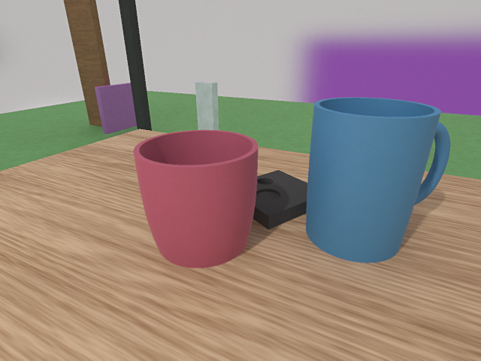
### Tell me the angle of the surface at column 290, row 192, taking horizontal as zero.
About 0 deg.

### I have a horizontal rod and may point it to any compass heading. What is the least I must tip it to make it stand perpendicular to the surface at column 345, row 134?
About 0 deg.

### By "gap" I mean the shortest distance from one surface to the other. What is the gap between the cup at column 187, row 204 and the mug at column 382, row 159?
About 3.9 centimetres.

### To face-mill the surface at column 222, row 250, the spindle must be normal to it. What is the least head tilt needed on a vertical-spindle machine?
About 80 deg.

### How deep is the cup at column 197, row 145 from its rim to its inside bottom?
About 7.5 centimetres.

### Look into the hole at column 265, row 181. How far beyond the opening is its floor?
About 0.6 centimetres.

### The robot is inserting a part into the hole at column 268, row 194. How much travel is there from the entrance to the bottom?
About 0.3 centimetres.

